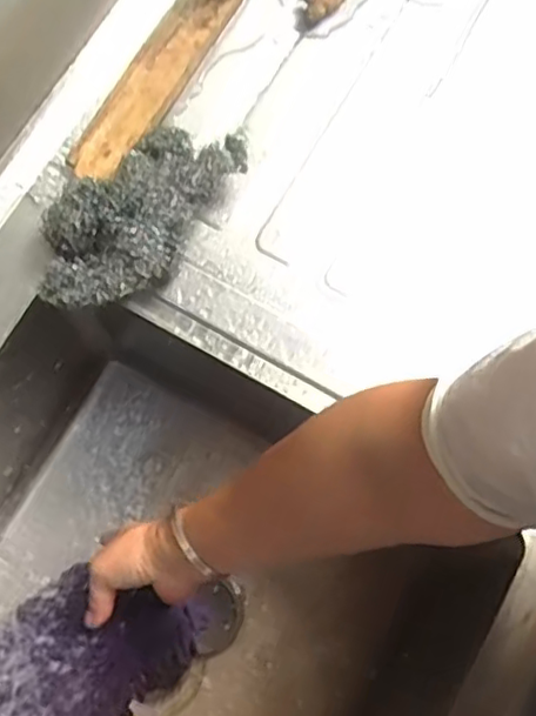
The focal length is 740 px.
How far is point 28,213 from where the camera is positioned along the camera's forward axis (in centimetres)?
59.8

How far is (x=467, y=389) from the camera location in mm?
326

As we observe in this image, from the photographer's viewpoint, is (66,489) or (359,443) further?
(66,489)

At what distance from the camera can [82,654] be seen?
1.877 feet

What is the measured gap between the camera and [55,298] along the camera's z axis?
0.52m

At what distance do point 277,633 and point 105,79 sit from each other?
1.786ft

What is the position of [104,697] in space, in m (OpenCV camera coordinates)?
(-0.122, 0.253, 0.545)

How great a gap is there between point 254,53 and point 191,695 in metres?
0.61

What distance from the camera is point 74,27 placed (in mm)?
609

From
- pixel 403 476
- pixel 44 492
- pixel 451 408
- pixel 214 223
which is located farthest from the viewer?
pixel 44 492

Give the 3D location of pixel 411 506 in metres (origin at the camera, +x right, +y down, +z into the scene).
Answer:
(0.073, 0.076, 0.377)

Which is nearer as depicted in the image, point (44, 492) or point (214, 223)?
point (214, 223)

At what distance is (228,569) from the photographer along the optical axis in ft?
1.68

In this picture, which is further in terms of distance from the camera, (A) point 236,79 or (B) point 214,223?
(A) point 236,79

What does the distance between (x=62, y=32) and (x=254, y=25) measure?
0.17 metres

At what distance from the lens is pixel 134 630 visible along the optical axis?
1.916ft

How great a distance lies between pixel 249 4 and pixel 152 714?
0.68 m

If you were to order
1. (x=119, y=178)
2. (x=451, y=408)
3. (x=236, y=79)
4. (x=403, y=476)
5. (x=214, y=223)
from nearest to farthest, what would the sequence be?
(x=451, y=408), (x=403, y=476), (x=119, y=178), (x=214, y=223), (x=236, y=79)

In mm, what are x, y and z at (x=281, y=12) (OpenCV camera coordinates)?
(12, -309, 657)

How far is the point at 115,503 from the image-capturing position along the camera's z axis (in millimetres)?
774

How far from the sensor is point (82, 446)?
2.603 ft

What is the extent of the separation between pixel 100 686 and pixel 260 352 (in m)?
0.28
